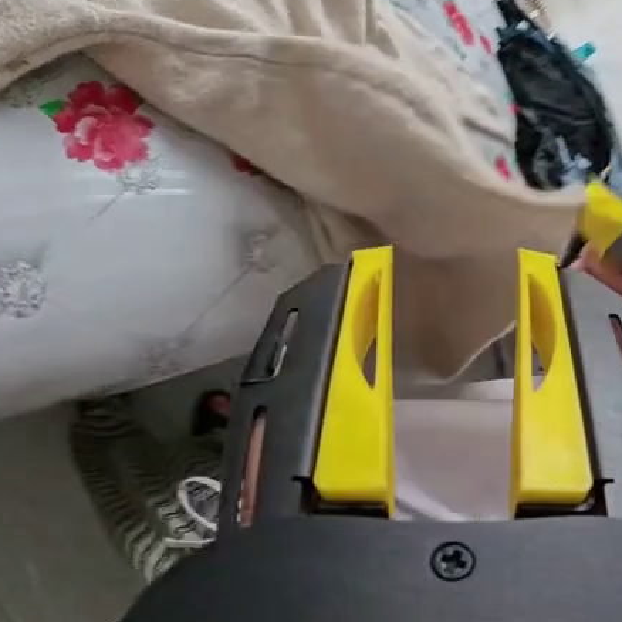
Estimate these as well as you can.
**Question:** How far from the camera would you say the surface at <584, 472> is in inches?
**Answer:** 2 inches.

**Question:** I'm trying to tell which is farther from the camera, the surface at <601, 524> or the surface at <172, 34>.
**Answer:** The surface at <172, 34>.

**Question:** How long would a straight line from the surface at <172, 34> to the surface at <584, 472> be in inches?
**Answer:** 14 inches.

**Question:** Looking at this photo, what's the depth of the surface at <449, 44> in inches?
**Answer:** 26 inches.

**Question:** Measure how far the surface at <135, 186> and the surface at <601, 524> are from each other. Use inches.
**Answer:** 12 inches.

